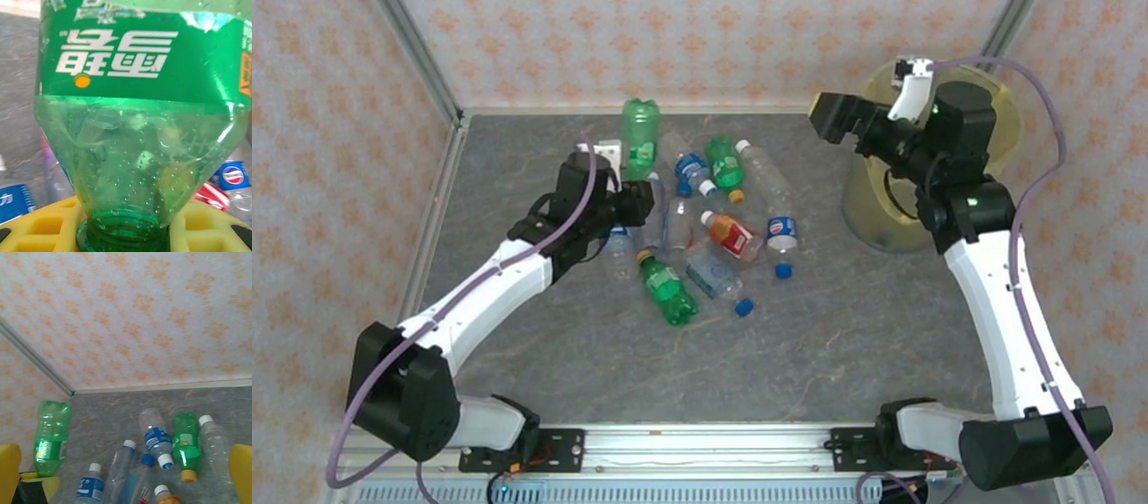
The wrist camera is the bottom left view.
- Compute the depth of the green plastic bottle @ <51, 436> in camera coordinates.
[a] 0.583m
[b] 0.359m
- b
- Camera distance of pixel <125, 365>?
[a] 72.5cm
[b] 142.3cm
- a
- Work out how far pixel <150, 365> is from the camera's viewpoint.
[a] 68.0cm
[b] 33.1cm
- a
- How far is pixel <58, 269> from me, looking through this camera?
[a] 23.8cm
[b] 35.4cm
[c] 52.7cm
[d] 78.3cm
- c
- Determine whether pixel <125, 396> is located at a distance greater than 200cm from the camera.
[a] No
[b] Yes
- a
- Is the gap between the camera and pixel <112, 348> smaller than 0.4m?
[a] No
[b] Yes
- a
